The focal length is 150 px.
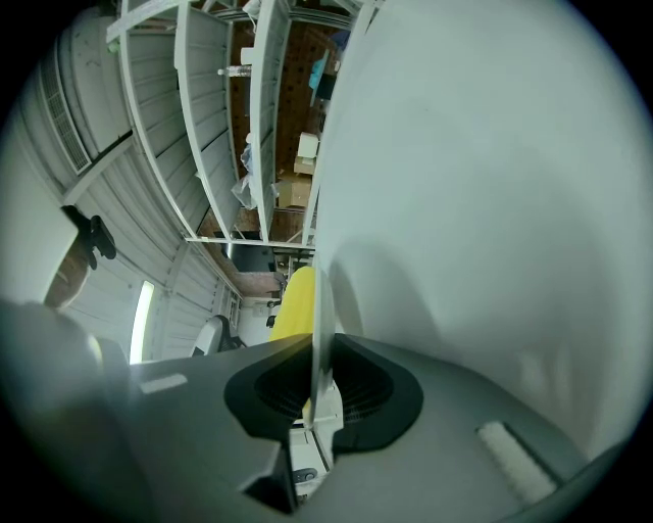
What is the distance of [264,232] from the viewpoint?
1441mm

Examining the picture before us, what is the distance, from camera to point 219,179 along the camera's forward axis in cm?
109.0

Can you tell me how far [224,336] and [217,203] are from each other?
137.2cm

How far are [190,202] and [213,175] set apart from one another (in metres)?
0.586

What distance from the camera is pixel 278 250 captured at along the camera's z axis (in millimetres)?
2349

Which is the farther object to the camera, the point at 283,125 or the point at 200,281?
the point at 200,281

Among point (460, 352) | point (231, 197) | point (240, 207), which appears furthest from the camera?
point (240, 207)

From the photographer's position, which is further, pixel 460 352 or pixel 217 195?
pixel 217 195

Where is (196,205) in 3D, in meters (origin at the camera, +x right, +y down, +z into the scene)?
(-1.463, -0.591, 1.352)

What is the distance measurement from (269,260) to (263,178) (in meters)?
1.517

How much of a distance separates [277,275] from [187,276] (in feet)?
6.364

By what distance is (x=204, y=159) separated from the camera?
791mm

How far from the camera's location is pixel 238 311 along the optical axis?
493.8 cm

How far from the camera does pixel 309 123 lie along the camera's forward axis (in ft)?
3.661

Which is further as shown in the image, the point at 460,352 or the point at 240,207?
the point at 240,207

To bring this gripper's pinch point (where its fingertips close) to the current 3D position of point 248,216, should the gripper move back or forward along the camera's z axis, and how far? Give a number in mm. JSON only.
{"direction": "forward", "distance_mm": 1953}

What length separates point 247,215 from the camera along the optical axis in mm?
2038

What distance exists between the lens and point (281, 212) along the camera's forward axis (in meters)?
2.010

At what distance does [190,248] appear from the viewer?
2326 millimetres

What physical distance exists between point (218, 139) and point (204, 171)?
0.376 m

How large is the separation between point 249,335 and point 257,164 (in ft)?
18.548

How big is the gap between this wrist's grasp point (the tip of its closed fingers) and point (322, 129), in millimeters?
1084

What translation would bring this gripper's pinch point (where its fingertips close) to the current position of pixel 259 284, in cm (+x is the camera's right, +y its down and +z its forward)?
(-207.4, 71.1, 429.8)

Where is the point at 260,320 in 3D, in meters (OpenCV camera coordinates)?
(-2.440, 2.195, 5.083)

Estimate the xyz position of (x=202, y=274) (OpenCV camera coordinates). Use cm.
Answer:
(-304.0, 36.4, 311.4)

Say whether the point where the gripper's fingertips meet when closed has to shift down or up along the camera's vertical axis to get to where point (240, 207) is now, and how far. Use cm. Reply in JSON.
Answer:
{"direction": "up", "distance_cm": 69.1}

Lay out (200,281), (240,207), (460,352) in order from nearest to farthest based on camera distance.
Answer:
(460,352), (240,207), (200,281)
